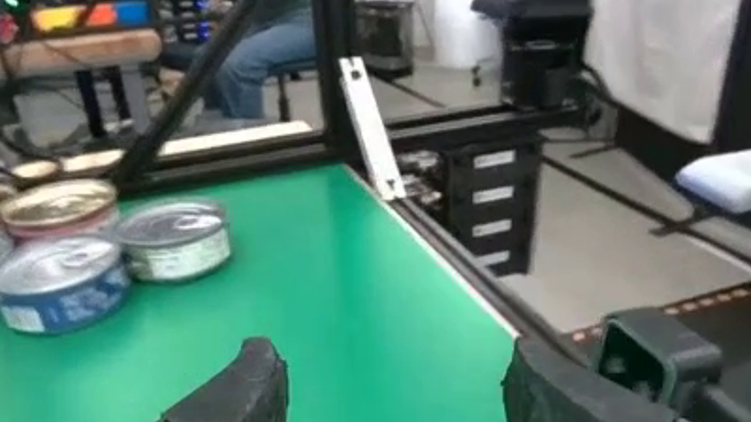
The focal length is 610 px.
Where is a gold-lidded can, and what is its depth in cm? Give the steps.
Position in the image: (70, 206)
Edges: (0, 215), (114, 203)
Span in the image = sqrt((114 - 0)^2 + (215 - 203)^2) = 115 px
Physical span: about 8.5 cm
Depth = focal length * physical span / span in the image = 610 * 8.5 / 115 = 45.1 cm
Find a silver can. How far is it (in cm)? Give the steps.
Position in the image: (174, 234)
Edges: (125, 249), (228, 232)
Span in the image = sqrt((228 - 125)^2 + (249 - 232)^2) = 104 px
Physical span: about 7.2 cm
Depth = focal length * physical span / span in the image = 610 * 7.2 / 104 = 42.2 cm
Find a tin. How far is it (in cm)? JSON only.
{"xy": [61, 281], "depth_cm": 38.6}
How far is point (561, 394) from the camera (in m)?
0.08
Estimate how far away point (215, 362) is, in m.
0.35
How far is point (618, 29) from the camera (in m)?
2.61
